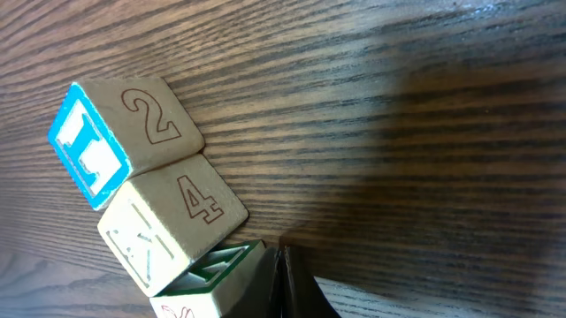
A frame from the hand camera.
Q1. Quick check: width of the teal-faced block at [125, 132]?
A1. About 0.041 m.

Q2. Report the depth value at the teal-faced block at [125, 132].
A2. Close to 0.080 m.

